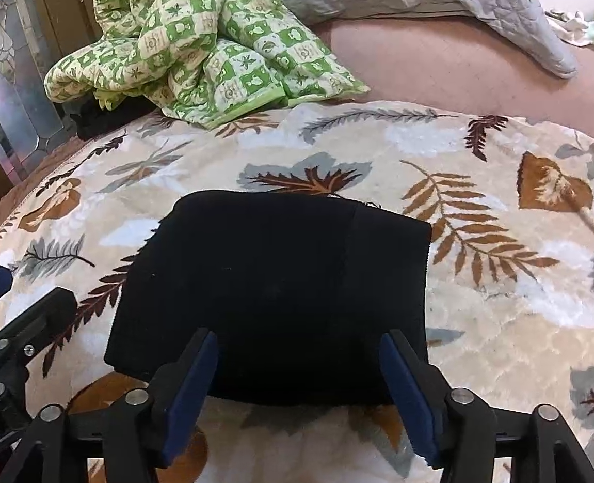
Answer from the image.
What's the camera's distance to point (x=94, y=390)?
The camera sees point (x=94, y=390) at a depth of 19 centimeters.

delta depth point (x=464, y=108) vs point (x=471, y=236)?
With point (x=471, y=236) set to zero depth, point (x=464, y=108) sits at 21 centimeters.

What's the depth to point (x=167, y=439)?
The image puts point (x=167, y=439) at a depth of 6 centimeters.

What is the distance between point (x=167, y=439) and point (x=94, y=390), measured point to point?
In the real scene, point (x=167, y=439) and point (x=94, y=390) are separated by 19 centimeters, point to point.

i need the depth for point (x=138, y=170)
The image puts point (x=138, y=170) at a depth of 43 centimeters.

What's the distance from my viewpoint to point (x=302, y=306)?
Point (x=302, y=306) has a depth from the camera of 18 centimeters.

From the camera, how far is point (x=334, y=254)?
Point (x=334, y=254) has a depth from the camera of 19 centimeters.

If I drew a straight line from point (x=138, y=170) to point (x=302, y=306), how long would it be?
distance from point (x=138, y=170) to point (x=302, y=306) is roughly 38 centimeters

